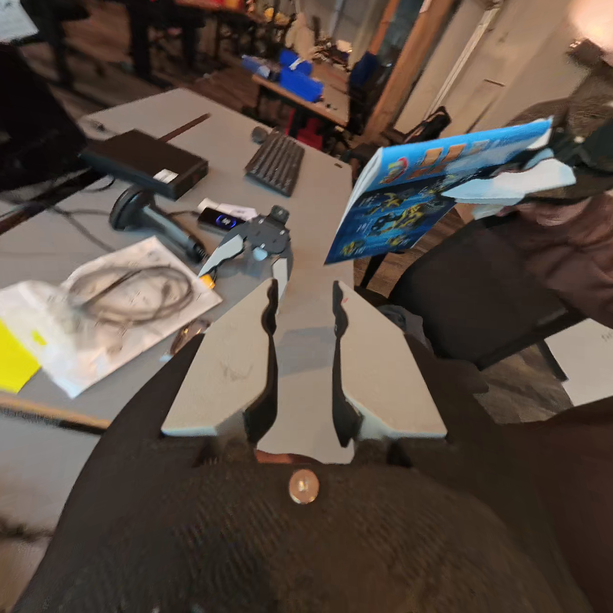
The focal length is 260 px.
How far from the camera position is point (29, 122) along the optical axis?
1.550ft

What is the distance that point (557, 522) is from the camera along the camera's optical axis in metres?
0.248

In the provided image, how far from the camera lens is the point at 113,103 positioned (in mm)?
2278

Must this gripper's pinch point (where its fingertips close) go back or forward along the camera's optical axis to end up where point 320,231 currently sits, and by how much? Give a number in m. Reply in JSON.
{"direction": "forward", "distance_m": 0.561}

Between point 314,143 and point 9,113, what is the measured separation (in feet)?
9.373

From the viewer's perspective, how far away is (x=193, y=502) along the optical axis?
0.156 ft

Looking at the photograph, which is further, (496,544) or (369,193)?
(369,193)

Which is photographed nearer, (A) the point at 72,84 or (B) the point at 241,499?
(B) the point at 241,499

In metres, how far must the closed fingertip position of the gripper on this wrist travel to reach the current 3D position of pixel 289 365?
0.282

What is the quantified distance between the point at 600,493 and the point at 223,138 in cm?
112.0

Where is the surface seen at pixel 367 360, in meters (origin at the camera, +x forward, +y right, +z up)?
(0.083, 0.020, -0.018)

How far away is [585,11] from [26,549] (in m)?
6.481

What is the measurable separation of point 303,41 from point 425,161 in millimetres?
3928

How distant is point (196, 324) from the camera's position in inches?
15.43

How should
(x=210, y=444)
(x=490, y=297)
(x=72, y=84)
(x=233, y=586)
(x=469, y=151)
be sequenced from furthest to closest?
1. (x=72, y=84)
2. (x=490, y=297)
3. (x=469, y=151)
4. (x=210, y=444)
5. (x=233, y=586)

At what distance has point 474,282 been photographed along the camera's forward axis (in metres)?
0.843

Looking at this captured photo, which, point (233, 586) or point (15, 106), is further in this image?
point (15, 106)

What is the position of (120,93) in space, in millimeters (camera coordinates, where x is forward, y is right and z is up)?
(2443, -1769, 2027)

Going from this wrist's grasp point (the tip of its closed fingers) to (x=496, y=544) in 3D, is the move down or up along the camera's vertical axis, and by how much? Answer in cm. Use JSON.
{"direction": "down", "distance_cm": 5.5}

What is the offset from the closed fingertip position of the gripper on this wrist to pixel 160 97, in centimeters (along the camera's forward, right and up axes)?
(74.4, -50.8, 71.4)

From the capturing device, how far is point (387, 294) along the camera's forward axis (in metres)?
2.009

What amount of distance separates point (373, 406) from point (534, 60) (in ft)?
20.058

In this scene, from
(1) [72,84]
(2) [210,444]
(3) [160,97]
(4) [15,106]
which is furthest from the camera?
(1) [72,84]

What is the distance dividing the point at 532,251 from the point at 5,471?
0.695 m

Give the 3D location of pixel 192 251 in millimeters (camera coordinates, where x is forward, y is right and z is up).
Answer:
(443, -196, 95)

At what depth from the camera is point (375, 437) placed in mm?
65

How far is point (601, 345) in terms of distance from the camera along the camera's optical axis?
194.4 centimetres
